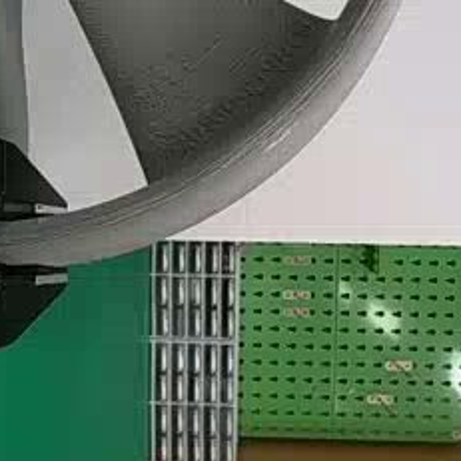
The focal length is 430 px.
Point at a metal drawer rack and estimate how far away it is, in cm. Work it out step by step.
Pixel: (194, 350)
Opposite edges: (150, 353), (236, 355)
Apparent size = √((236 - 150)² + (355 - 353)²) = 86 px
Physical size ≈ 21.7 cm
Distance from the camera = focal length × physical size / apparent size = 430 × 21.7 / 86 = 108.5 cm
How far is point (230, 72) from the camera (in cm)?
14.0
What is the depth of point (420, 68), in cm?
34.7
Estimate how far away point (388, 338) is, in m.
1.225
